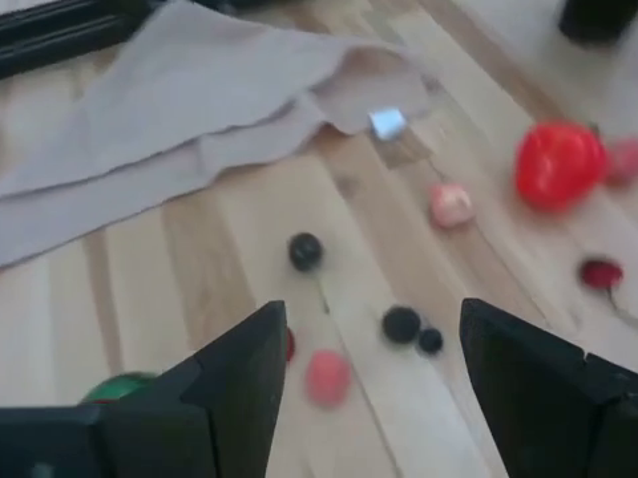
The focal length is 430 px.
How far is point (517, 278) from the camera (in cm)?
28.2
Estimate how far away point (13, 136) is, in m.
0.393
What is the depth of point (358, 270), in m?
0.295
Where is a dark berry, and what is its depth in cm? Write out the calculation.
Location: (402, 320)
Edges: (383, 325), (420, 325)
Size in pixels = 420 - 383 = 37 px
Actual size ≈ 2.2 cm
Distance from the camera = focal length × actual size / size in pixels = 430 × 2.2 / 37 = 25.6 cm
